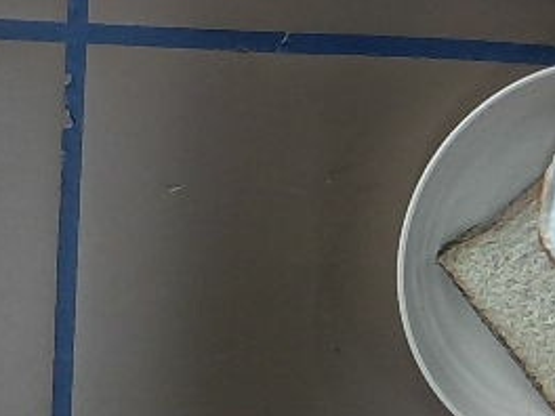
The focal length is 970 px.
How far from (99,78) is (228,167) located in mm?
77

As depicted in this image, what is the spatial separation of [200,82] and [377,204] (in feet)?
0.35

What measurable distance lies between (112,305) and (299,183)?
11.2cm

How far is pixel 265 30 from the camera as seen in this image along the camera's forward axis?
1.552 ft

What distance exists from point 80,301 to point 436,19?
0.22m

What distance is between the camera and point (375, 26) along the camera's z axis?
47.8cm

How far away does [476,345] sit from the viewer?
1.622ft

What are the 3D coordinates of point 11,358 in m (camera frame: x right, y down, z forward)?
(-0.134, 0.076, 0.484)

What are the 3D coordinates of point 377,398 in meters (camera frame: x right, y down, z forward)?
(0.050, 0.096, 0.504)

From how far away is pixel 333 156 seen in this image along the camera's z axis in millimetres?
485

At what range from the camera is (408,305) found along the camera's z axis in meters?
0.47

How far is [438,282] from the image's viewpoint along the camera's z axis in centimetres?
48.5

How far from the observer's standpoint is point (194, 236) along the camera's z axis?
484mm

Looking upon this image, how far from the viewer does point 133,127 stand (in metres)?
0.47

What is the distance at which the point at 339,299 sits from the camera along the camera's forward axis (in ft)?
1.62

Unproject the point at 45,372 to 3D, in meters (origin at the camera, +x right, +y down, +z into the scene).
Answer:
(-0.117, 0.083, 0.487)

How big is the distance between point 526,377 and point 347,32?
19.2 centimetres

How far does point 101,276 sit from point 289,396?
0.370 ft
